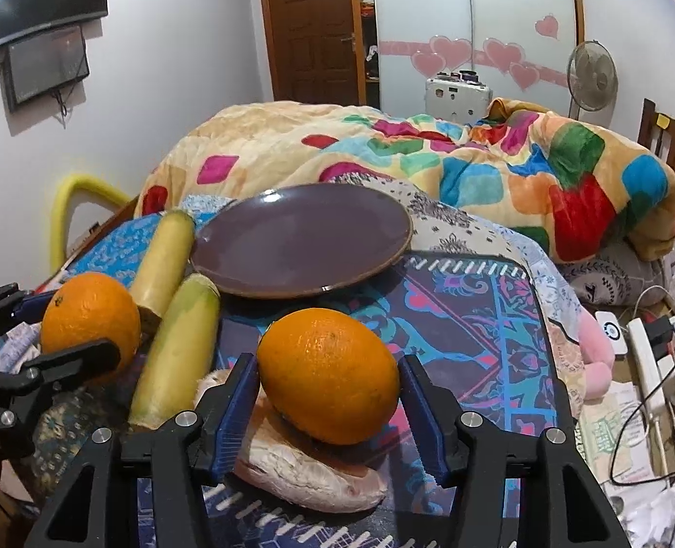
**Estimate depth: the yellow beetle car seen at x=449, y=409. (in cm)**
not visible

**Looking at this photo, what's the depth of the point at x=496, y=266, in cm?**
22.4

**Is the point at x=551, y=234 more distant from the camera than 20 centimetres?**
yes

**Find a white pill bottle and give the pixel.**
not in this picture

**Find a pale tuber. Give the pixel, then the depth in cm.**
x=306, y=471, 9.1 centimetres

